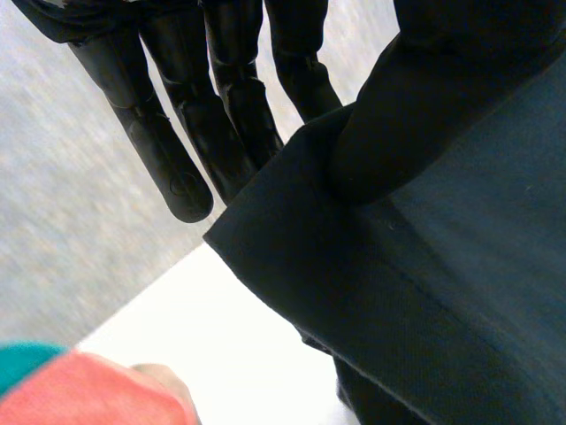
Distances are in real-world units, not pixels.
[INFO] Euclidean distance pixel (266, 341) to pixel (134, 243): 394 mm
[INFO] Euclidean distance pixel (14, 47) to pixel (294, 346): 620 mm
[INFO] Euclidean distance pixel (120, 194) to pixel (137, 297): 214 mm
